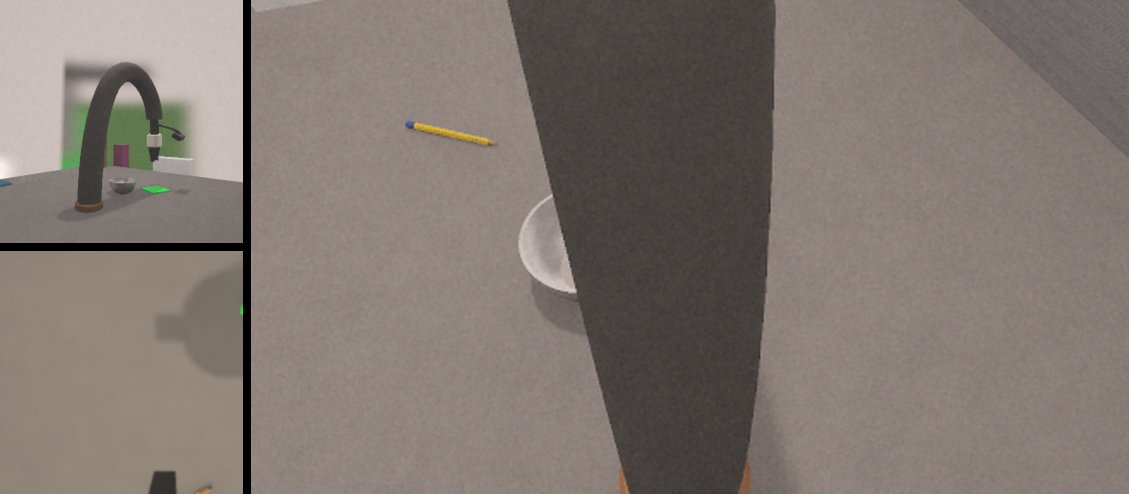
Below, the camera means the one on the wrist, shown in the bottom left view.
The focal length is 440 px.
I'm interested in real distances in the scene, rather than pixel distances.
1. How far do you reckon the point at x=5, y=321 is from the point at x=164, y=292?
about 0.091 meters
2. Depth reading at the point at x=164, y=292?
about 0.227 meters
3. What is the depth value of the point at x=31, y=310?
about 0.248 meters
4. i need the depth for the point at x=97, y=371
about 0.261 meters
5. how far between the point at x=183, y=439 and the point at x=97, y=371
about 0.070 meters
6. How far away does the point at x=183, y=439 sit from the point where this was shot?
about 0.275 meters
